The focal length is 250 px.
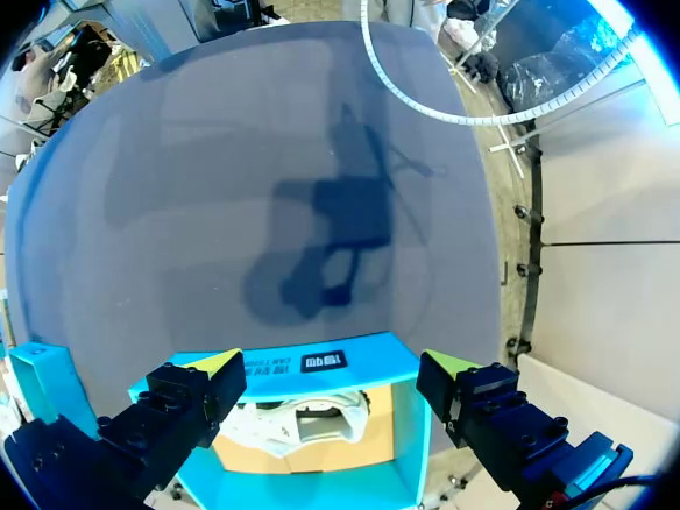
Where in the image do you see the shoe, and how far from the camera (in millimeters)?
(302, 423), 292 millimeters

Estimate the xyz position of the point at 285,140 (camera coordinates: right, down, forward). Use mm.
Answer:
(-84, -181, 351)

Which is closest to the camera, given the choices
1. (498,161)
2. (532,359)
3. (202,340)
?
(202,340)

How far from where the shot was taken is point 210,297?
0.34 metres

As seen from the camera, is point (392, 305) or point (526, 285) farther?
point (526, 285)

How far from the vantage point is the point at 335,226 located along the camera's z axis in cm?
35.9

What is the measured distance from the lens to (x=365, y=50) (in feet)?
1.21

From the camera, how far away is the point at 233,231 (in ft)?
1.12

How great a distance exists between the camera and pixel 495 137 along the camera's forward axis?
125.8cm

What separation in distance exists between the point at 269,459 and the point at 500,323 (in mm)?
521

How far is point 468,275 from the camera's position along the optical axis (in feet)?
1.26

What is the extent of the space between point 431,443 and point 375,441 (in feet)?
0.45

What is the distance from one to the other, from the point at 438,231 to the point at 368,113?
0.23 m

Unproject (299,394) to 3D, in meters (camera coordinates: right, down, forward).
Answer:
(-0.039, 0.137, 0.214)

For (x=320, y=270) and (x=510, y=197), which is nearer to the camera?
(x=320, y=270)

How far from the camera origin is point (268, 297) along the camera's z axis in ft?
1.14

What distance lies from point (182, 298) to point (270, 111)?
33.9 centimetres

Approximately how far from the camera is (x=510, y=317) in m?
1.26
